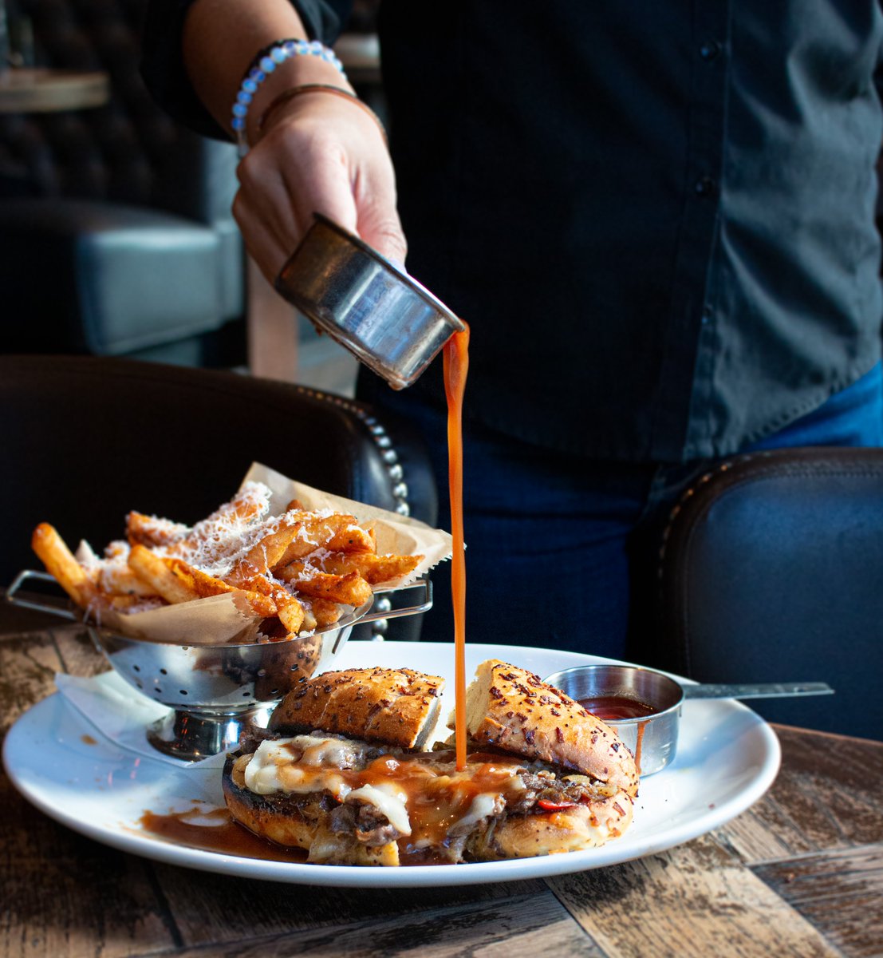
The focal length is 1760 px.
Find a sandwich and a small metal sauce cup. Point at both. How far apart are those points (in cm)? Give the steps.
Sandwich: pixel (413, 781), depth ~ 66.5 cm
Small metal sauce cup: pixel (366, 302), depth ~ 65.4 cm
Gap in the image plane ~ 18.0 cm
Depth gap = 66.5 - 65.4 = 1.1 cm
Distance = sqrt(gap in the image plane**2 + depth gap**2) = sqrt(18.0**2 + 1.1**2) = 18.0 cm
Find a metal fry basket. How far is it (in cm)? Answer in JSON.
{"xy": [214, 670], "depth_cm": 73.6}
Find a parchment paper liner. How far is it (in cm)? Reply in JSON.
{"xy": [234, 607], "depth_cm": 71.9}
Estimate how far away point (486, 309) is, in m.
0.986
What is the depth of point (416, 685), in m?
0.704
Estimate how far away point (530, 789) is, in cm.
65.8
